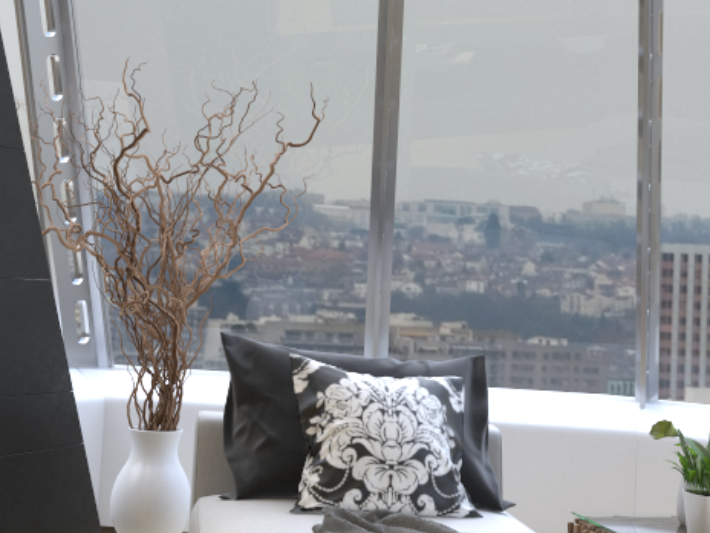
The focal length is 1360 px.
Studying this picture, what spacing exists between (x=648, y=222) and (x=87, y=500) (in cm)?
275

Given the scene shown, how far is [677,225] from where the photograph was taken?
6.29 meters

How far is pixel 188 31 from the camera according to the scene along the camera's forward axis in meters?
6.27

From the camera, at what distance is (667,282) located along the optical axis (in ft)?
21.0

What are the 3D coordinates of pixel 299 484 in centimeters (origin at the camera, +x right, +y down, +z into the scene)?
(-19, 72, 454)

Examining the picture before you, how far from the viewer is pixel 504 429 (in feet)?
20.0

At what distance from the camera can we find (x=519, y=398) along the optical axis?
20.9ft

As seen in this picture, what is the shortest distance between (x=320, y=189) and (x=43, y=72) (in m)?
1.40

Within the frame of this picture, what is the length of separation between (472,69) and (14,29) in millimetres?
2088

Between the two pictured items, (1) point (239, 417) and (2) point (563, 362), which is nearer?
(1) point (239, 417)

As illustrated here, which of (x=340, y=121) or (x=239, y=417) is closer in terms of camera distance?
(x=239, y=417)

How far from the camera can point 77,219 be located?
256 inches

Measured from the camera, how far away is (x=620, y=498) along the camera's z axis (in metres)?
6.07

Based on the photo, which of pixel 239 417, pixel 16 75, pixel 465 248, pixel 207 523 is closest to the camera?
pixel 207 523

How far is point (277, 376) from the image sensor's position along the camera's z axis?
490cm

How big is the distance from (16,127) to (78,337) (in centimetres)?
221

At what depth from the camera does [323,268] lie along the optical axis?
6541 millimetres

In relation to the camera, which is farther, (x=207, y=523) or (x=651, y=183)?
(x=651, y=183)

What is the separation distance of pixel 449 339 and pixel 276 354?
1.79 m

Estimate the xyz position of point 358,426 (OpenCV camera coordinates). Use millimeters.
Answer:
(12, 528, 4564)

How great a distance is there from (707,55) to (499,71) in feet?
3.03

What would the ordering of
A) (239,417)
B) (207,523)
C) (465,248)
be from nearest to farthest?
(207,523) < (239,417) < (465,248)

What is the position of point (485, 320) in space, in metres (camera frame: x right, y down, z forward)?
(0.63, 0.26, 6.56)
